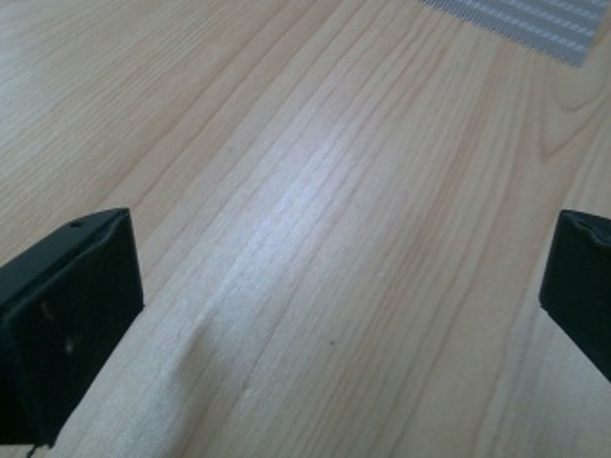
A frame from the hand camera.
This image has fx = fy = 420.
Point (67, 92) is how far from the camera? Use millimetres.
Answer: It's 166 mm away.
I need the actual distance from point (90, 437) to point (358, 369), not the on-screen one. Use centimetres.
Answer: Around 7.8 cm.
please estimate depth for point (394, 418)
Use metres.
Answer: That's 0.119 m.
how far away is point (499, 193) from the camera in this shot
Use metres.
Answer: Roughly 0.152 m from the viewpoint.
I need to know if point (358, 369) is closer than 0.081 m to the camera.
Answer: no
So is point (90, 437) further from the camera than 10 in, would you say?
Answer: no
